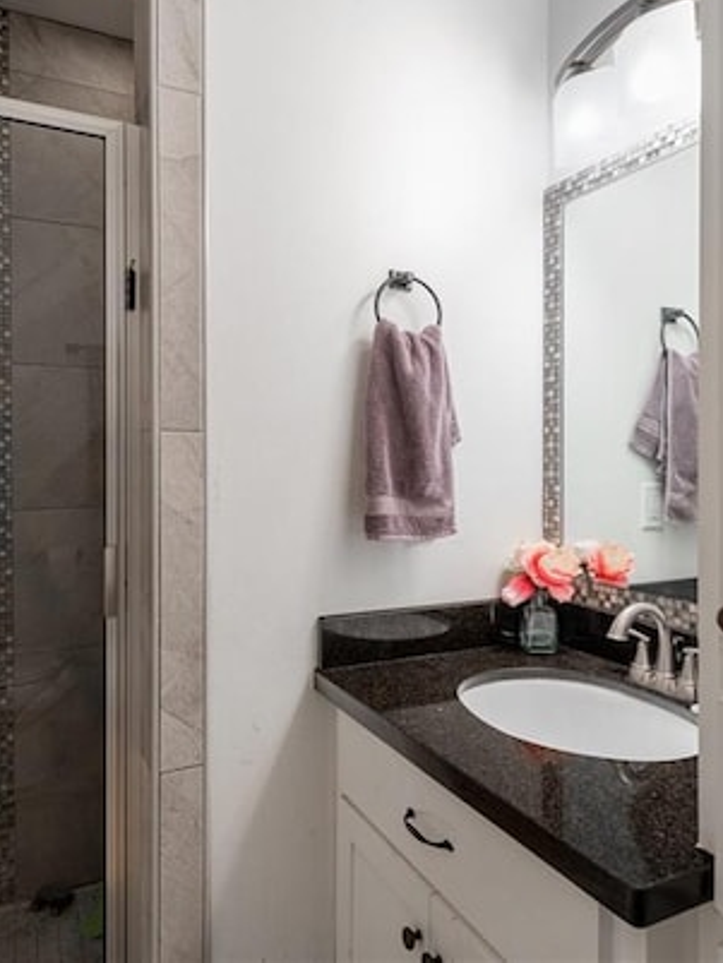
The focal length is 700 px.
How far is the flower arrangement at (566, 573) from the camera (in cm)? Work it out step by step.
Endpoints: (504, 574), (633, 565)
True size ≈ 25.8 cm
Apparent size = sqrt((633 - 504)^2 + (574 - 565)^2) = 129 px
Depth = focal length * true size / apparent size = 700 * 25.8 / 129 = 140.0 cm
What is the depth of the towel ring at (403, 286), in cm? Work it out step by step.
Endpoints: (371, 302), (442, 302)
True size ≈ 14.0 cm
Apparent size = 442 - 371 = 71 px
Depth = focal length * true size / apparent size = 700 * 14.0 / 71 = 138.0 cm
